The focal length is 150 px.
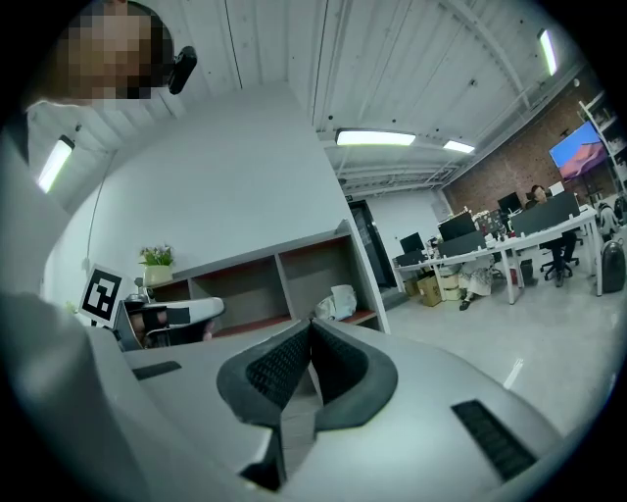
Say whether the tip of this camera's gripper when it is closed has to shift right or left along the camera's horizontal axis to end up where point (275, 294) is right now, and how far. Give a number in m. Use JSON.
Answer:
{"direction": "left", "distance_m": 0.142}

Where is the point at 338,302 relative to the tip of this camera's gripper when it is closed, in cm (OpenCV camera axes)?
(8.5, 12.8, 36.1)

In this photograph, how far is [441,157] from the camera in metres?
2.686

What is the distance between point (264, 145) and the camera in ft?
2.299

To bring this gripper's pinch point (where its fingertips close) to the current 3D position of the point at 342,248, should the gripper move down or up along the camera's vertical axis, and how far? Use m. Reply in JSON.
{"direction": "up", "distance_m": 0.049}

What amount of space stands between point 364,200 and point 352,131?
2696 millimetres

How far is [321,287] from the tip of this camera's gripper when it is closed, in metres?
0.473

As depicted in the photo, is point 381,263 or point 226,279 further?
point 381,263

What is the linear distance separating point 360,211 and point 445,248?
8.286 ft

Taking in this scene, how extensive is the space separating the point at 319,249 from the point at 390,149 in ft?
9.497

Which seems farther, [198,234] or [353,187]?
[353,187]

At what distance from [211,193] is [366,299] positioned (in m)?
0.823

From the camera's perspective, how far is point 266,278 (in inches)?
21.66

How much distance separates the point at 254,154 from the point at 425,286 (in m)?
3.109

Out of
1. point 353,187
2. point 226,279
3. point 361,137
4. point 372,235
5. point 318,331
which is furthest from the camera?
point 372,235

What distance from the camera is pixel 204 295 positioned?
45.1 cm

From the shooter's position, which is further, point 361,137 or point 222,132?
point 361,137

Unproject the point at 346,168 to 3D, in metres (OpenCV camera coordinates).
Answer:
(0.572, -1.442, 2.464)

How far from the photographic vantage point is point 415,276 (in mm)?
3225

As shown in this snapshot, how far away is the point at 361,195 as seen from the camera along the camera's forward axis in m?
3.679

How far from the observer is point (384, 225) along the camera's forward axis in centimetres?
372.4

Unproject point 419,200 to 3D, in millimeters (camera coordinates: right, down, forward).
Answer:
(3319, -1488, 3982)

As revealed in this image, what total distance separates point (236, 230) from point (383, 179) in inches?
150.44

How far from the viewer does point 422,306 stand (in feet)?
7.744

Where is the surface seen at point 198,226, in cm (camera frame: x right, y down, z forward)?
(-52.7, -9.3, 56.5)

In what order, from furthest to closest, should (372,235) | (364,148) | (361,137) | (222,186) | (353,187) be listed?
(372,235)
(353,187)
(364,148)
(361,137)
(222,186)

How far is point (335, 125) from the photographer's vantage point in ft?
5.403
